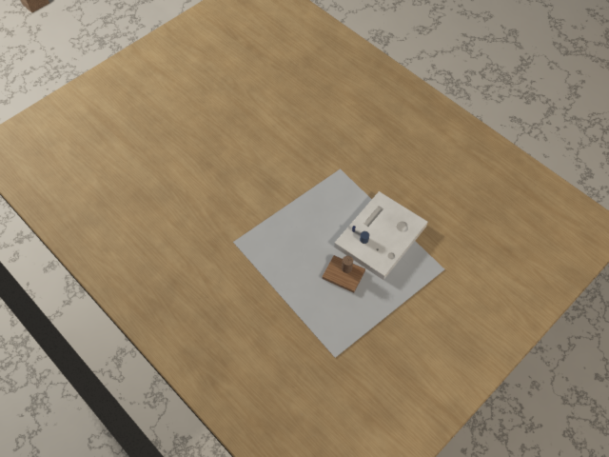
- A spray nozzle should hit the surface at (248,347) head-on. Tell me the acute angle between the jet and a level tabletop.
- 90 degrees
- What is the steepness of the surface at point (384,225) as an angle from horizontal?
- 0 degrees
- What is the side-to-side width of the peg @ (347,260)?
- 1.8 cm
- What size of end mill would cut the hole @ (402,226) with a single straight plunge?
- 2.2 cm
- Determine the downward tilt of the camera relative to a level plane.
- 59 degrees
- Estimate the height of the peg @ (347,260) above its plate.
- 2.9 cm
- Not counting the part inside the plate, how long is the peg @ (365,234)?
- 1.7 cm
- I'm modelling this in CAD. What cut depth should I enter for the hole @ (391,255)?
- 0.5 cm
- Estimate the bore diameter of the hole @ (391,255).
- 1.3 cm
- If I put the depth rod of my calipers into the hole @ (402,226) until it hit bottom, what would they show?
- 0.6 cm
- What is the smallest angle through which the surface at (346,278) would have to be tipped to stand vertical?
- 90 degrees
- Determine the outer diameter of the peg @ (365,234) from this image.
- 1.6 cm
